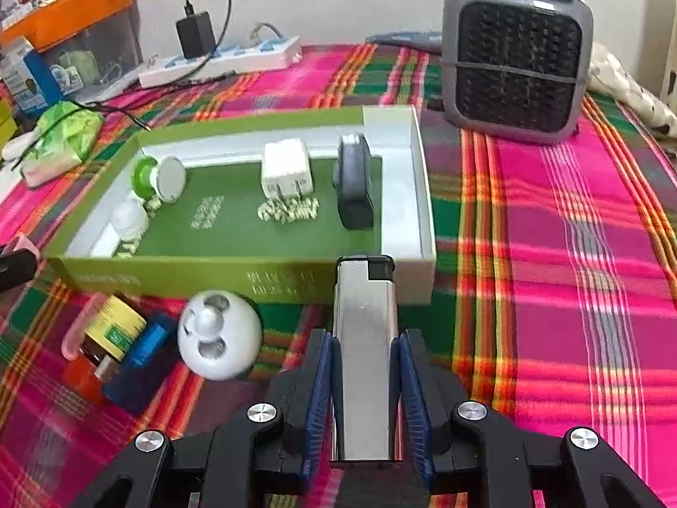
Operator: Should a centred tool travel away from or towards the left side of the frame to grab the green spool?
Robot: Towards.
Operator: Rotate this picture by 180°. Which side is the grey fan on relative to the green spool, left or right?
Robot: Left.
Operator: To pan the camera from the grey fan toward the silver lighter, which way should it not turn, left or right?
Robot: Right.
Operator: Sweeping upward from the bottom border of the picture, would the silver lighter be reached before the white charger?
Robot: Yes.
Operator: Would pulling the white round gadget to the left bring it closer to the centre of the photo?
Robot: No.
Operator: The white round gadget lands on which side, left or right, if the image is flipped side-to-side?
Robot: Right.
